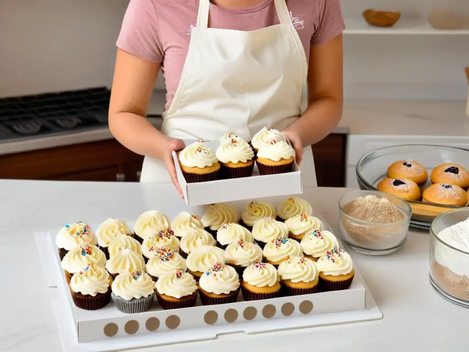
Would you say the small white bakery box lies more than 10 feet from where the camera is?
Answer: No
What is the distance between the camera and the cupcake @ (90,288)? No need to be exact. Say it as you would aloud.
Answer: Five feet
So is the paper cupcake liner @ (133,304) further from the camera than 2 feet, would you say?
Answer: Yes
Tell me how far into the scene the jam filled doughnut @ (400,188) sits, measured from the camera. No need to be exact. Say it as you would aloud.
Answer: Six feet
